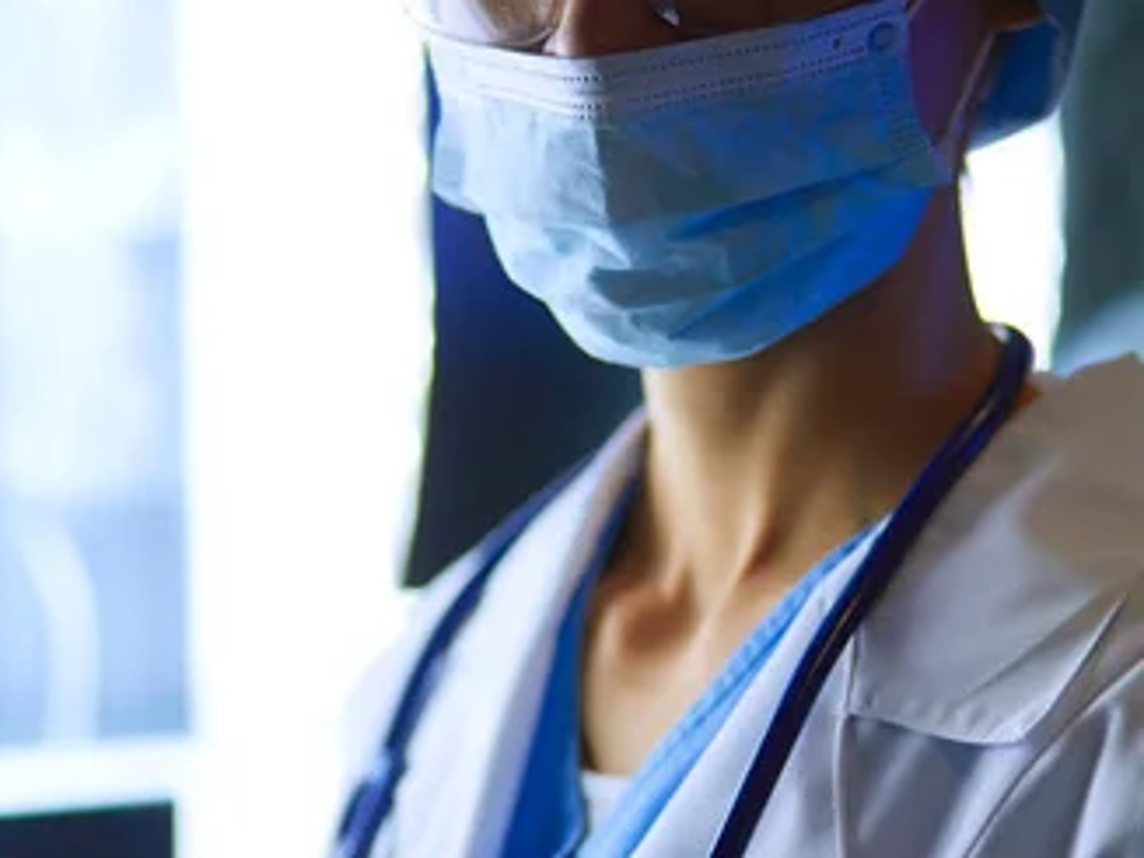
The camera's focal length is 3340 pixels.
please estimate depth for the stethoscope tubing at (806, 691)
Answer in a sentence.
Seen from the camera, the stethoscope tubing at (806, 691) lies at a depth of 87.8 centimetres.

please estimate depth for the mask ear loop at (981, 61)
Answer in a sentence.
Seen from the camera, the mask ear loop at (981, 61) lies at a depth of 95.0 centimetres.

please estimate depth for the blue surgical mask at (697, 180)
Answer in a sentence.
Seen from the camera, the blue surgical mask at (697, 180) lies at a depth of 89.0 centimetres.

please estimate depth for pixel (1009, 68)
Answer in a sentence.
Seen from the camera, pixel (1009, 68) lies at a depth of 96.9 centimetres.

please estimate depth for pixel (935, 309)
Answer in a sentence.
Seen from the camera, pixel (935, 309) lies at a depth of 94.4 centimetres.

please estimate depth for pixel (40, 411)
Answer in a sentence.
Seen from the camera, pixel (40, 411) lies at a depth of 121.6 centimetres.

